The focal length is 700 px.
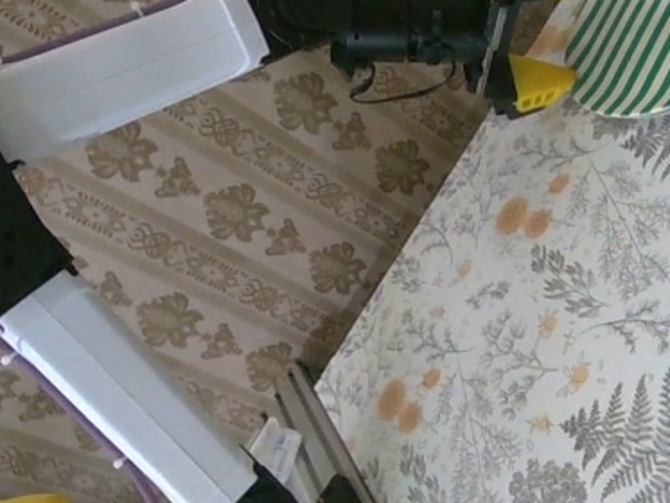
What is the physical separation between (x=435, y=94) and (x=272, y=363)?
371mm

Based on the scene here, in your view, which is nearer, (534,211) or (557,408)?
(557,408)

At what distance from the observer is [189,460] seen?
1.576ft

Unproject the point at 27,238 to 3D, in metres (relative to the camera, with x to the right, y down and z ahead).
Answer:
(-0.172, -0.007, 0.418)

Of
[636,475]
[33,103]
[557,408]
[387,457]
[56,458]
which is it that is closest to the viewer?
[636,475]

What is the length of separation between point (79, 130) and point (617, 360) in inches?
14.51

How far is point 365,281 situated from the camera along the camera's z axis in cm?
85.4

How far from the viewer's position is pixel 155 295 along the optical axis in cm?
78.7

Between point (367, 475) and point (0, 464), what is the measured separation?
1.356 feet

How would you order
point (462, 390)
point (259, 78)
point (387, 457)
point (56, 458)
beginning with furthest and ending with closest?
point (56, 458) > point (259, 78) > point (387, 457) > point (462, 390)

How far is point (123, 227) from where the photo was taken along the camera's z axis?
0.757 meters

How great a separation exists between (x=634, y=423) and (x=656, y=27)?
0.327 meters

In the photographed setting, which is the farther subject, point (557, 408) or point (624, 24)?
point (624, 24)

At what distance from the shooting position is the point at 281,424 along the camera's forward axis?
2.668 ft

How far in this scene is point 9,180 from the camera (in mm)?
412

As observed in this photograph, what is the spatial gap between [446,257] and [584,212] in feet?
0.564

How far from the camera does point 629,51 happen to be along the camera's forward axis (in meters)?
0.562

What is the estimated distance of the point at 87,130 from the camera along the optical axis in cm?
44.3

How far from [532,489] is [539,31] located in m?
0.555

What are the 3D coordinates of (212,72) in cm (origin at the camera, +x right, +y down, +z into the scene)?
(-7.9, -11.7, 47.2)

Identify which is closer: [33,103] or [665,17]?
[33,103]

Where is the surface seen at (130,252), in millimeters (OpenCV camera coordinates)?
(-212, 1, 767)

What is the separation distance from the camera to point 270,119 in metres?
0.764
